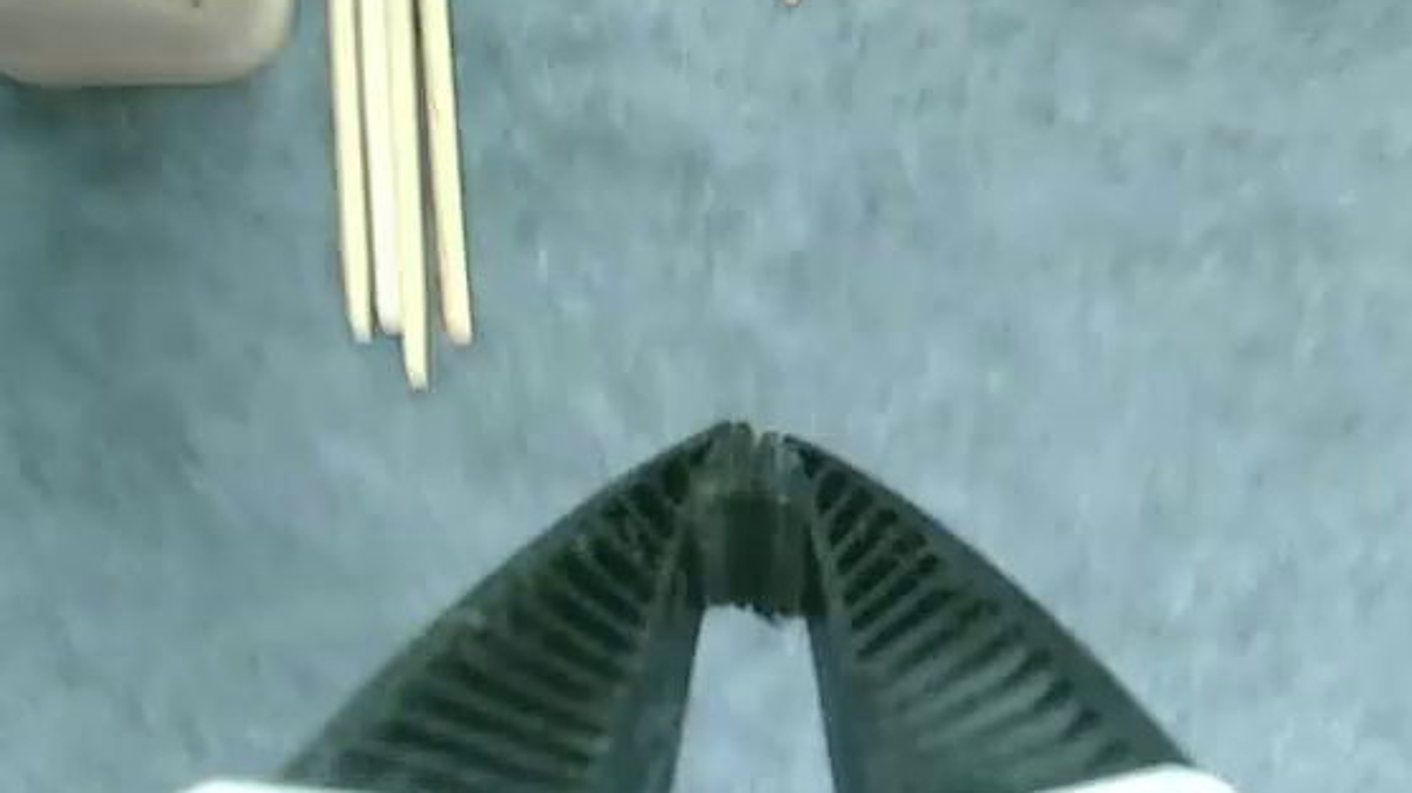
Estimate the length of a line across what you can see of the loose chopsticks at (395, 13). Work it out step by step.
Real size ≈ 2.6 cm
Opposite edges: (330, 19), (446, 10)
Apparent size = √((446 − 330)² + (19 − 10)²) = 116 px
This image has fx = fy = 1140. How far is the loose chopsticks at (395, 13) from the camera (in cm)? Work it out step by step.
Depth = focal length × real size / apparent size = 1140 × 2.6 / 116 = 25.6 cm
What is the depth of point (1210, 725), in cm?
26.6
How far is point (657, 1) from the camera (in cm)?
25.9
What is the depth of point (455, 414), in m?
0.257
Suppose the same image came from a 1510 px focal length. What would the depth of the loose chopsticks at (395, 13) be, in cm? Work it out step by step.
Depth = focal length × real size / apparent size = 1510 × 2.6 / 116 = 33.8 cm
